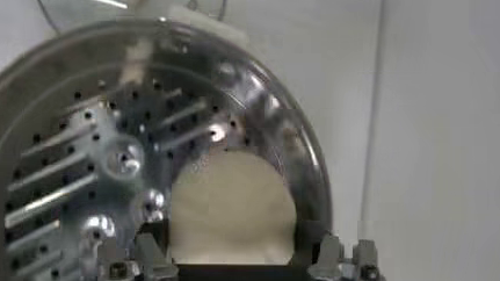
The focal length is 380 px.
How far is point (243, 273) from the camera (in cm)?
15.8
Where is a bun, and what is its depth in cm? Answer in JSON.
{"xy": [229, 210], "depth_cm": 21.8}
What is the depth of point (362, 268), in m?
0.155
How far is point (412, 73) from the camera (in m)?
0.559
